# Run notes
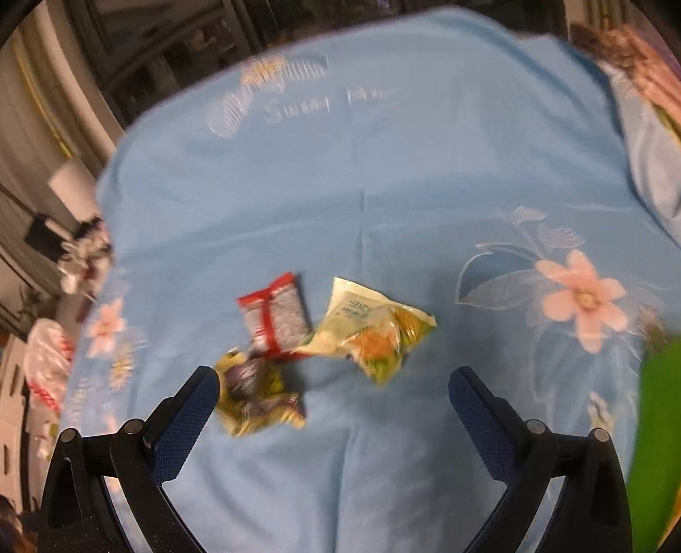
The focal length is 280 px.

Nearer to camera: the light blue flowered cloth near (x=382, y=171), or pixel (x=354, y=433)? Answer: When the light blue flowered cloth near (x=382, y=171) and pixel (x=354, y=433) are compared by distance to the camera, the closer is pixel (x=354, y=433).
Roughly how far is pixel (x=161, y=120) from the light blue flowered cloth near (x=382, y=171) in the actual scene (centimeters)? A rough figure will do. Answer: The direct distance between pixel (x=161, y=120) and the light blue flowered cloth near (x=382, y=171) works out to 38 centimeters.
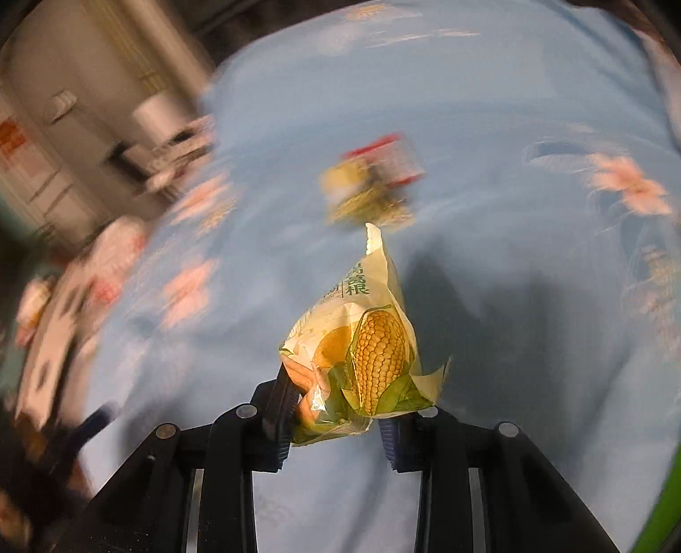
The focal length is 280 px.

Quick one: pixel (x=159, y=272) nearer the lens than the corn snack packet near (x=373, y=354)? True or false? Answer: False
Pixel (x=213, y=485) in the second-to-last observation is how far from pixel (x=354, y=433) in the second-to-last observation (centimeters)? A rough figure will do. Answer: distance from pixel (x=354, y=433) in the second-to-last observation to pixel (x=213, y=485) in the second-to-last observation is roughly 13 centimeters
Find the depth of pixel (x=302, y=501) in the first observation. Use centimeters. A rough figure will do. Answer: From the lens, pixel (x=302, y=501) in the first observation is about 14 centimeters away.
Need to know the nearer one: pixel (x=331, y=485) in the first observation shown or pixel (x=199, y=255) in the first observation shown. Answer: From the camera's viewpoint, the closer of pixel (x=331, y=485) in the first observation shown and pixel (x=199, y=255) in the first observation shown is pixel (x=331, y=485) in the first observation shown.
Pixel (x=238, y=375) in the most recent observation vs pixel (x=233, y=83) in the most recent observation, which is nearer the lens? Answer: Between pixel (x=238, y=375) in the most recent observation and pixel (x=233, y=83) in the most recent observation, the lens is nearest to pixel (x=238, y=375) in the most recent observation.
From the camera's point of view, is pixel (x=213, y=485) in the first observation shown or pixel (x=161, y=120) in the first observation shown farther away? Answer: Of the two, pixel (x=161, y=120) in the first observation shown and pixel (x=213, y=485) in the first observation shown, the farther is pixel (x=161, y=120) in the first observation shown.
